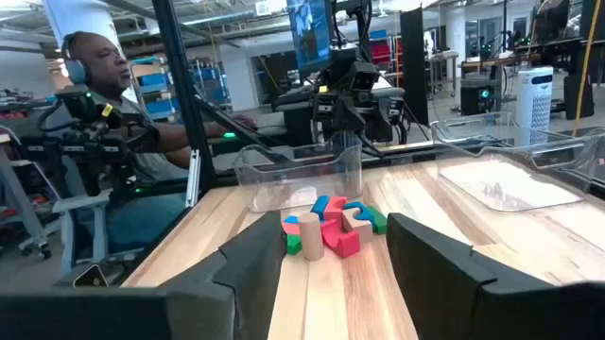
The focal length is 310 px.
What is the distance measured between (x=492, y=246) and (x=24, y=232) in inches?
119.16

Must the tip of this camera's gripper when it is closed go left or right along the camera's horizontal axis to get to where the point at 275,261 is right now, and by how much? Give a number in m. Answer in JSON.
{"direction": "left", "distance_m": 0.020}

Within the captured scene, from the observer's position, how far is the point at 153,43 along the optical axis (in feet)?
14.014

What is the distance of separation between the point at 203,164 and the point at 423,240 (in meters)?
0.735

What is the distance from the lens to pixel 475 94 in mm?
3521

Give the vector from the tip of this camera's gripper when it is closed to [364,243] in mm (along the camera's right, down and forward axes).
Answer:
(70, 83, 324)

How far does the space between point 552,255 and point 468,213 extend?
126 millimetres

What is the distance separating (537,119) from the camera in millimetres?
1923

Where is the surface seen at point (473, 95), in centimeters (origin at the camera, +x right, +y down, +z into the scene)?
(192.5, -88.4, 353.1)

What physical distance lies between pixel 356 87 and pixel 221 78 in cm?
372.9

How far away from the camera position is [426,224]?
0.457 meters

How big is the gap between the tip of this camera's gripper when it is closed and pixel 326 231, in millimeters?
346

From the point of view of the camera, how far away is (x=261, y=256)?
78 mm

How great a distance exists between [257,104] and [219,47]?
2.832 ft

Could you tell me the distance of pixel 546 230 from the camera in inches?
15.86

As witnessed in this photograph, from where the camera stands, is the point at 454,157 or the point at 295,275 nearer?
the point at 295,275

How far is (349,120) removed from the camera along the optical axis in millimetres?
555

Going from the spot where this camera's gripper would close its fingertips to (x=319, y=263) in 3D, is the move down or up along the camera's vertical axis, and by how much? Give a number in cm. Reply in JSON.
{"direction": "down", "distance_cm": 10.2}

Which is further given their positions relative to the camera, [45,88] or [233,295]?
[45,88]

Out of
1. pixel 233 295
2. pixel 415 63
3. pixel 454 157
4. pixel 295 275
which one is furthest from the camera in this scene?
pixel 415 63

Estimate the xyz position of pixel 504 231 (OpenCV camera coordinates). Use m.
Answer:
(0.268, 0.082, 0.413)

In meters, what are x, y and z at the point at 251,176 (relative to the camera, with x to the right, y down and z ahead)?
(-0.102, 0.008, 0.567)

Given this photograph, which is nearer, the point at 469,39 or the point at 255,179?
the point at 255,179

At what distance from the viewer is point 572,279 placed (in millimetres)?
318

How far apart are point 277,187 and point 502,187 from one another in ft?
1.322

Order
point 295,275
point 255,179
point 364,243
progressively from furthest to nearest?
point 255,179 → point 364,243 → point 295,275

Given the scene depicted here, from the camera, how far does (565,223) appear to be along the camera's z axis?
413 mm
